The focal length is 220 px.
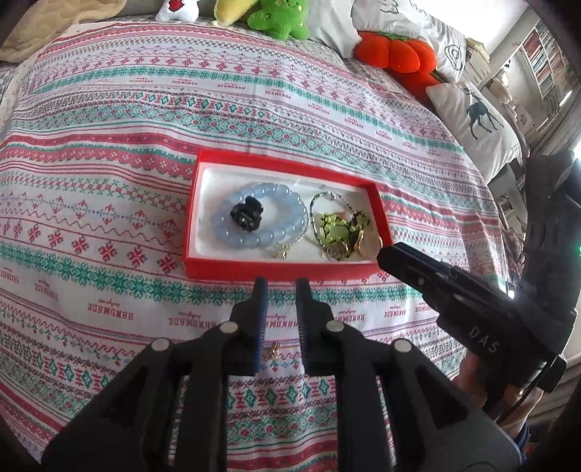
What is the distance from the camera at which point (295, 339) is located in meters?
0.18

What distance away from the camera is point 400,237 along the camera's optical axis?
269 millimetres

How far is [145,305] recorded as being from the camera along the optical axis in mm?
145

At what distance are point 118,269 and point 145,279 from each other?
0.02 metres

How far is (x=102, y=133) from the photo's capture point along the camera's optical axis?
0.565ft

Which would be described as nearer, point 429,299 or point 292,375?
point 429,299

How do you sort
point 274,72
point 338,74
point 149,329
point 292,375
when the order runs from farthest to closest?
point 338,74 → point 274,72 → point 292,375 → point 149,329

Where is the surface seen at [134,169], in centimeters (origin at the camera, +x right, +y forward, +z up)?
(-14.2, 17.8, 5.8)

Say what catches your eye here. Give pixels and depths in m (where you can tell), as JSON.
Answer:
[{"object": "pale blue bead bracelet", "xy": [222, 222]}, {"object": "green bead bracelet", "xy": [338, 227]}, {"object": "black hair clip", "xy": [247, 214], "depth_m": 0.163}, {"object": "deer pillow", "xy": [479, 120]}, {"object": "red box", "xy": [280, 273], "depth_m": 0.167}]

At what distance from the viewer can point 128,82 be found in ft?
0.70

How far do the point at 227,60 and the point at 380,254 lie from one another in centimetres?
35.1

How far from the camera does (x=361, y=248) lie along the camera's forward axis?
19.9cm

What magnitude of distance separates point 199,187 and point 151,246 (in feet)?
0.21

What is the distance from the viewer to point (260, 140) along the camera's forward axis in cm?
24.0

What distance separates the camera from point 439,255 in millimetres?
300

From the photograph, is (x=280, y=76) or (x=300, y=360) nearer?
(x=300, y=360)

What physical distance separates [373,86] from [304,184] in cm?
37.7

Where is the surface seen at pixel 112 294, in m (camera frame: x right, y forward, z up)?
(-0.132, 0.133, -0.051)
